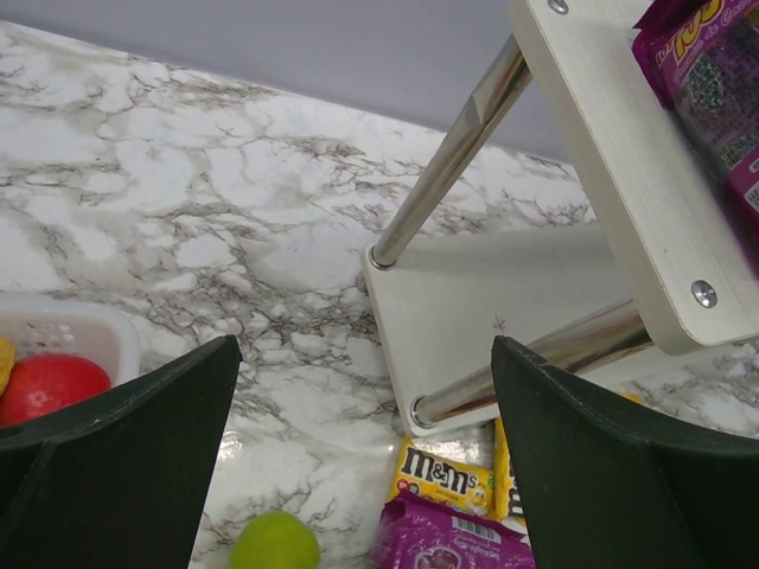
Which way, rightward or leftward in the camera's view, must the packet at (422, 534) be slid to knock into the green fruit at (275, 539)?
leftward
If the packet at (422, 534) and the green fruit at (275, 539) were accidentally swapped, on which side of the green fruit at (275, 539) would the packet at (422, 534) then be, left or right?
left
